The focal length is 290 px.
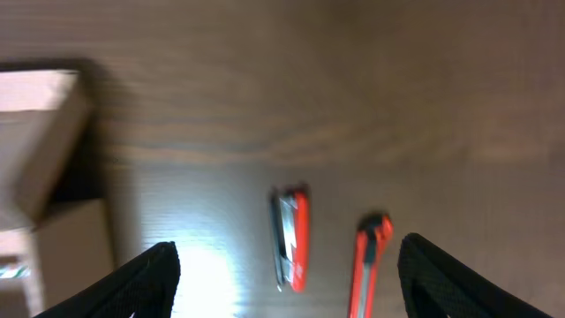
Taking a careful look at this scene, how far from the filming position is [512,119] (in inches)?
12.59

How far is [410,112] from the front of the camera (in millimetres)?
312

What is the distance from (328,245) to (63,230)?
0.255 metres

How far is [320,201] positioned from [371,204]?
5.8 centimetres

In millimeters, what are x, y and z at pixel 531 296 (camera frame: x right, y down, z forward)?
(306, 169, 347)

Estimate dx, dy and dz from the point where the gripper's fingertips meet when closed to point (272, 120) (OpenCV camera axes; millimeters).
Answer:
(-8, -74, 210)

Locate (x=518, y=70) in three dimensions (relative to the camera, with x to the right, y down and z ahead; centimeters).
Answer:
(26.5, -9.7, 31.4)

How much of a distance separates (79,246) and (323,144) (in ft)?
0.829

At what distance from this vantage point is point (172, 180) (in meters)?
0.306

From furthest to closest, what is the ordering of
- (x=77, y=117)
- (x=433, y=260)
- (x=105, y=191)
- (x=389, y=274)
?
(x=389, y=274) > (x=105, y=191) > (x=77, y=117) > (x=433, y=260)

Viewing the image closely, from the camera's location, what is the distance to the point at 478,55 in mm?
310

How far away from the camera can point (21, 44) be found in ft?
0.922

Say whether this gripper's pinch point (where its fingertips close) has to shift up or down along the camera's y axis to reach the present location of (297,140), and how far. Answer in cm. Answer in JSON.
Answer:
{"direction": "up", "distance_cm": 5.3}

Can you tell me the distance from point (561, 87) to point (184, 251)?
1.503ft

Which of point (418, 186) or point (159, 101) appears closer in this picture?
point (159, 101)

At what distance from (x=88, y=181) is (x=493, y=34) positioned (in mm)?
462

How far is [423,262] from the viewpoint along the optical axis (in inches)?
3.09

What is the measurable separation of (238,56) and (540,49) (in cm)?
33.1

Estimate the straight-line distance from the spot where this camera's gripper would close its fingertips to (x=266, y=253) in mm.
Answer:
238

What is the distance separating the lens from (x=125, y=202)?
305 mm

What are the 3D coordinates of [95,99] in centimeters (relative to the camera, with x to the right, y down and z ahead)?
(-18.9, -6.0, 29.1)

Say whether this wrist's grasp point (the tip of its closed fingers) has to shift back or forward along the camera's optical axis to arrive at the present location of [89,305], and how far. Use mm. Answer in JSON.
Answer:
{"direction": "back", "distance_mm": 38}

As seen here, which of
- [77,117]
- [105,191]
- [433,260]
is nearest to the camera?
[433,260]

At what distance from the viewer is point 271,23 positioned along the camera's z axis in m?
0.293

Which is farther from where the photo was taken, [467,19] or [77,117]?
[467,19]

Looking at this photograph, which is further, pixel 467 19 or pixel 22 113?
pixel 467 19

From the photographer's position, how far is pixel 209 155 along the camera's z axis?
305mm
